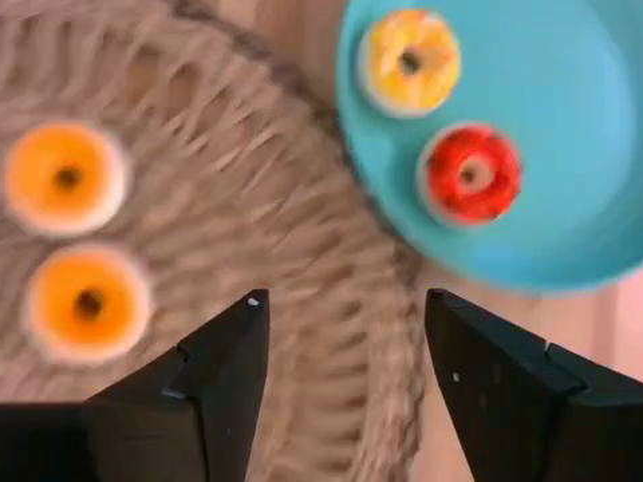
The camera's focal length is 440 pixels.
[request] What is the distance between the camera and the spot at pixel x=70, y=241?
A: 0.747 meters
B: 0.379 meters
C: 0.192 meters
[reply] C
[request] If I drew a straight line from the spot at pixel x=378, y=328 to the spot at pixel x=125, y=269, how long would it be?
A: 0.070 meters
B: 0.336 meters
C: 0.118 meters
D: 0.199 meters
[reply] C
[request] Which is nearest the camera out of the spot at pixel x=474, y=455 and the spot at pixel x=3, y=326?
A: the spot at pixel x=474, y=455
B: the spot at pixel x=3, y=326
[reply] A
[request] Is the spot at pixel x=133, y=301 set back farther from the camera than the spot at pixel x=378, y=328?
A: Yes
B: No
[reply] B
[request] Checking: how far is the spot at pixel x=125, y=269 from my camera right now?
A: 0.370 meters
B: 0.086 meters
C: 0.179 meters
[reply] C
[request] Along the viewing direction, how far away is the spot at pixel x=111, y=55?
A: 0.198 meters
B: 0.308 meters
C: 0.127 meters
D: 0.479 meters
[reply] A
